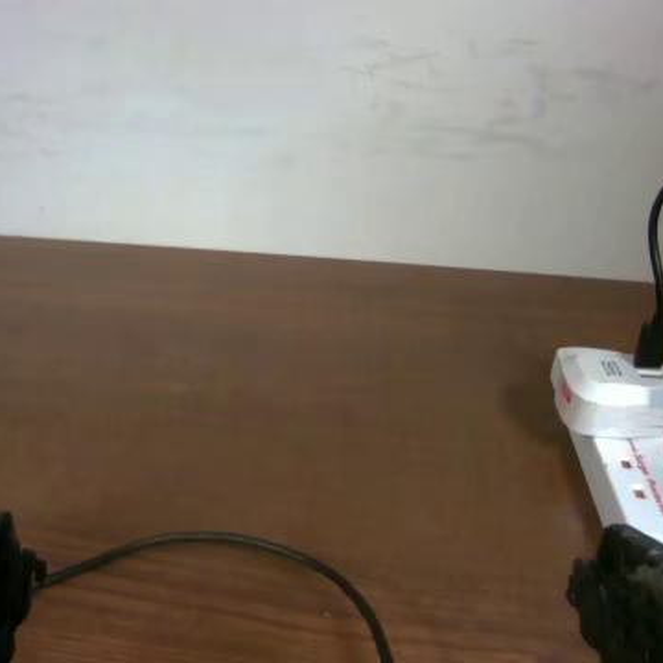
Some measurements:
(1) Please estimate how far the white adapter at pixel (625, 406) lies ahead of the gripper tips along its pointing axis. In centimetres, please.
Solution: 22
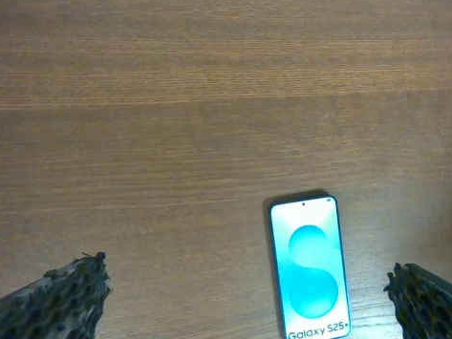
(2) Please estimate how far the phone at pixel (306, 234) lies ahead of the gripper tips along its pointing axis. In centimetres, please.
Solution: 19
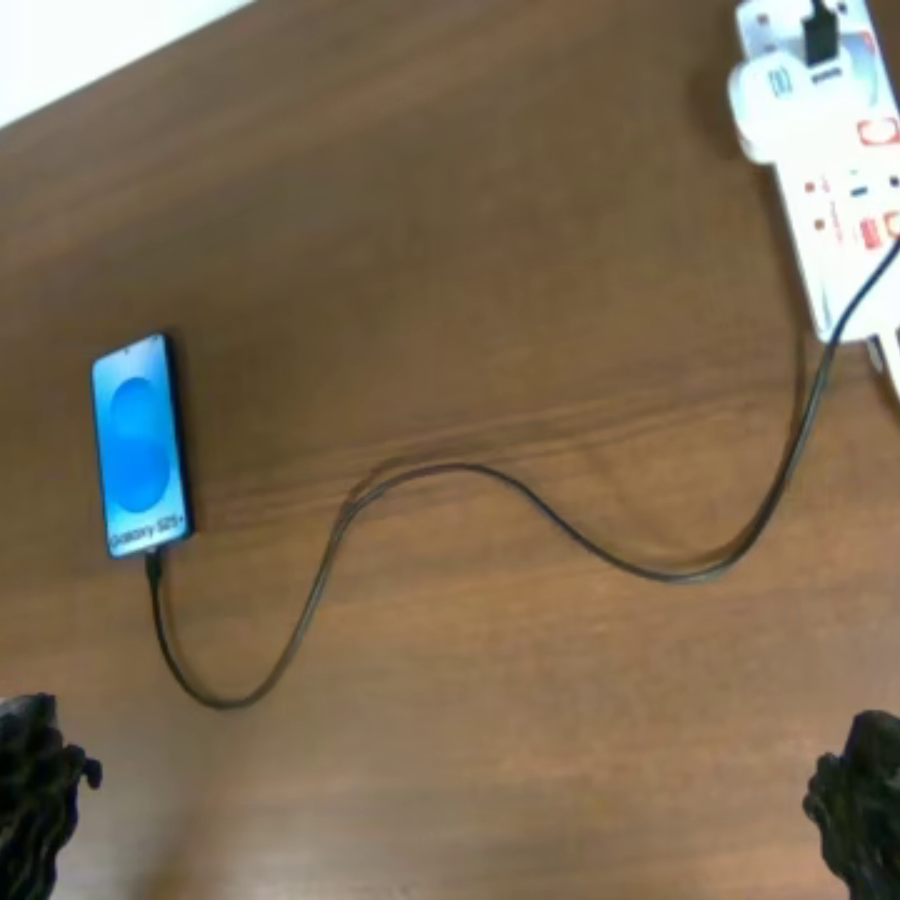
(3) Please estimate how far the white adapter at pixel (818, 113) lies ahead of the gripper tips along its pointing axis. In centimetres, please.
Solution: 38
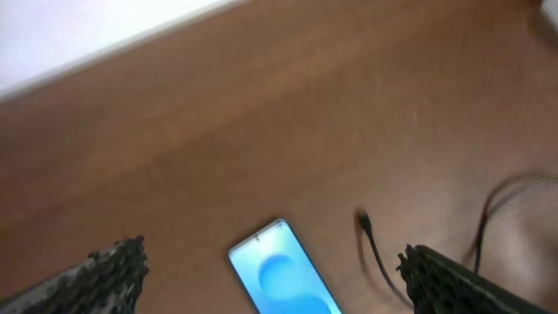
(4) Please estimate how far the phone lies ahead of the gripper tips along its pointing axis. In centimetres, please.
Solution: 14
